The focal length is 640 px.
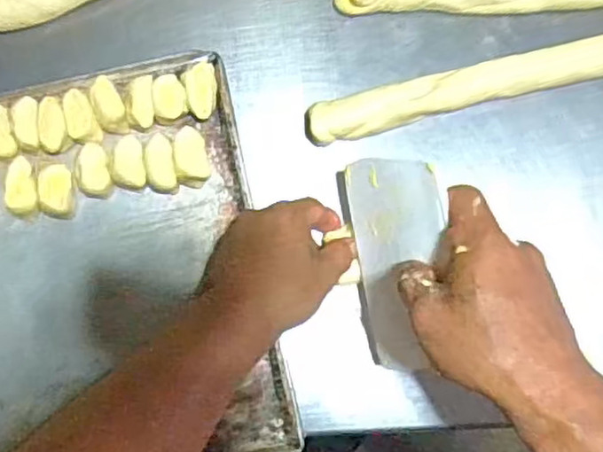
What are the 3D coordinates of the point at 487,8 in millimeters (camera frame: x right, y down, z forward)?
(144, -176, 547)

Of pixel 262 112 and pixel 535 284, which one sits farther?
pixel 262 112

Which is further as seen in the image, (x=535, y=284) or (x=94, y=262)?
(x=94, y=262)

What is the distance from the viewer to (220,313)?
399 millimetres

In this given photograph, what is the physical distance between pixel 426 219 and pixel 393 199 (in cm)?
3.7

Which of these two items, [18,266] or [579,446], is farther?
[18,266]

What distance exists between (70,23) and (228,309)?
0.29 metres

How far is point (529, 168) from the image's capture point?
0.56m

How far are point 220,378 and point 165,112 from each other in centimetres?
22.5

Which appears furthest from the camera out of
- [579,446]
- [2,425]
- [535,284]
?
[2,425]

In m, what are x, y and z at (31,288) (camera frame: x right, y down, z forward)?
(-0.220, 0.051, 0.489)

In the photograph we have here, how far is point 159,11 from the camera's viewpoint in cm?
53.2

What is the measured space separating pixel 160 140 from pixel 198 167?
3.7cm

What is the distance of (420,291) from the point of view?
39.7 centimetres

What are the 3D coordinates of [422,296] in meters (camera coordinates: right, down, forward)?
(0.065, 0.040, 0.385)

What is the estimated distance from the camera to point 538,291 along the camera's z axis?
1.249ft

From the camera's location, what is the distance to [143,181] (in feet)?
1.61

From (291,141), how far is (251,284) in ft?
0.56

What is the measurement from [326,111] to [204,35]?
127 millimetres

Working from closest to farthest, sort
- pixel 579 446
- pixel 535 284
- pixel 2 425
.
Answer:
pixel 579 446 < pixel 535 284 < pixel 2 425

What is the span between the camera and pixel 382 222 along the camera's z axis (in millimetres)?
471

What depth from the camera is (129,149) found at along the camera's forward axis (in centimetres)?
48.9

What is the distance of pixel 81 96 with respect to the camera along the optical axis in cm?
48.8
